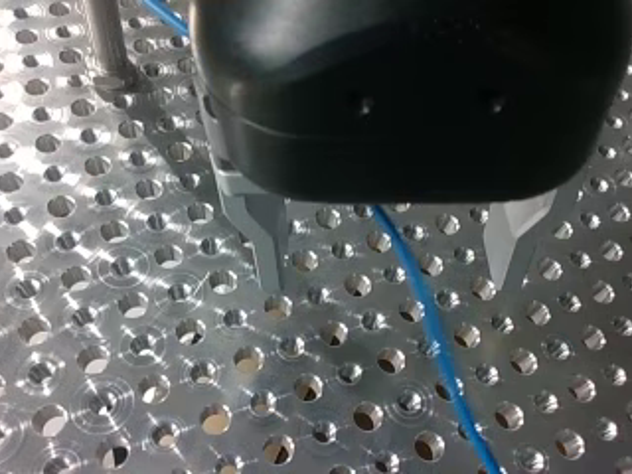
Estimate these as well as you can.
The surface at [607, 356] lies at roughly 20 cm from the camera.
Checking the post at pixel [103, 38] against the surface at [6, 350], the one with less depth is the surface at [6, 350].
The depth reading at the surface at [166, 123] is 23 cm.
